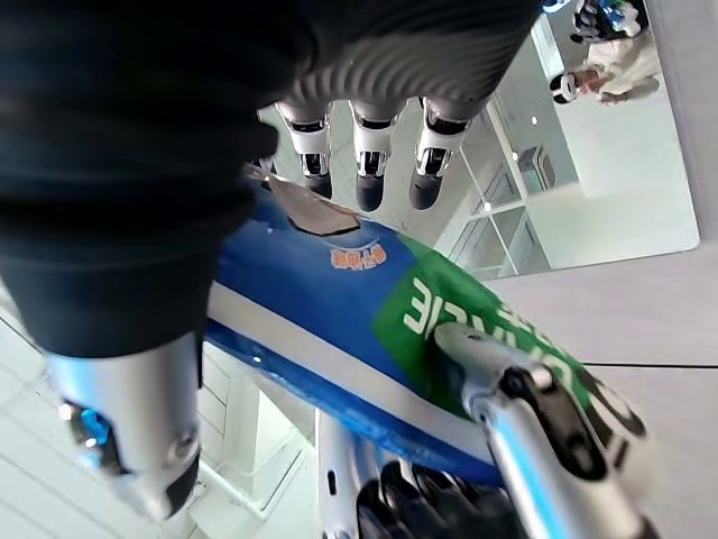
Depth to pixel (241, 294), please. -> 11.7 cm
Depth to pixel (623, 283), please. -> 55.4 cm
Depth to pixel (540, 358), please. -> 13.8 cm
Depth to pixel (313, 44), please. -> 7.8 cm
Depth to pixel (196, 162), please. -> 6.7 cm
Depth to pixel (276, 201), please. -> 13.6 cm
